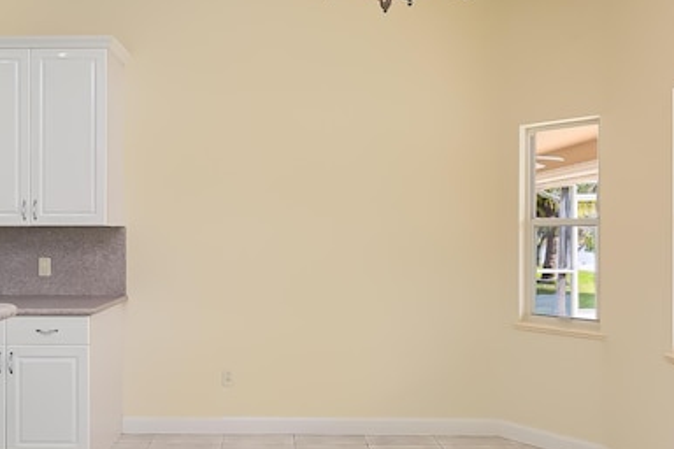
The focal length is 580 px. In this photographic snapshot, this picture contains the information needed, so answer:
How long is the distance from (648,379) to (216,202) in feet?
8.82

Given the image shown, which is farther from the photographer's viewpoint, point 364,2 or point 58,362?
point 364,2

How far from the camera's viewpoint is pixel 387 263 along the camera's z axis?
397 cm

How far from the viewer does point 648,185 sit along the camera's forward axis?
329 cm

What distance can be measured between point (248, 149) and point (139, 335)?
4.73 ft

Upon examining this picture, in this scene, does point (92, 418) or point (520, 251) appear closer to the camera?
point (92, 418)

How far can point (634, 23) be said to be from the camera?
11.1 feet

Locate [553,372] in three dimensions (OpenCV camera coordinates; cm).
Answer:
(134, 93, 379)

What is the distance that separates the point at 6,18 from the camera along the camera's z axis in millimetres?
3668

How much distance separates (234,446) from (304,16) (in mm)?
2825

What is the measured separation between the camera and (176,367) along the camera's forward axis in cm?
380

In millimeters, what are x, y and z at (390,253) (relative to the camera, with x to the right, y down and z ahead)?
(345, 198, 3967)

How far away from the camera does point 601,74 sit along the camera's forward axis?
12.0ft

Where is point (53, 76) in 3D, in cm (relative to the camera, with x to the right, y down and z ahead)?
(-166, -87, 330)

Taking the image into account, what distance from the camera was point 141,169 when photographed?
3.79 meters

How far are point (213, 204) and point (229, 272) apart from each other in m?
0.47

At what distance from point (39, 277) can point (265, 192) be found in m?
1.58

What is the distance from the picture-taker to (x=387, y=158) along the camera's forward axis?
396 centimetres

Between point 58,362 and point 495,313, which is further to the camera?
point 495,313

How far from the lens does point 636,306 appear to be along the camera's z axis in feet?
11.0

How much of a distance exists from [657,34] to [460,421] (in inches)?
101
